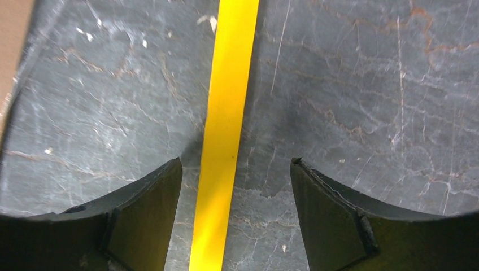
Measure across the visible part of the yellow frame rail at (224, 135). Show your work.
True size ≈ 2.2 cm
Endpoints: (204, 133), (239, 137)
Size in the image = √((239 − 204)² + (137 − 133)²) = 35 px
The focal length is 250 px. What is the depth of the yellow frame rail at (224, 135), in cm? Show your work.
Depth = focal length × true size ÷ size in the image = 250 × 2.2 ÷ 35 = 15.7 cm
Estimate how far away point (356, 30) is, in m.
0.152
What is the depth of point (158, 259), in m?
0.104
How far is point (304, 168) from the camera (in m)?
0.121
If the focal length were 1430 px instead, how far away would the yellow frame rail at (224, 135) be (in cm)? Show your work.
Depth = focal length × true size ÷ size in the image = 1430 × 2.2 ÷ 35 = 89.9 cm
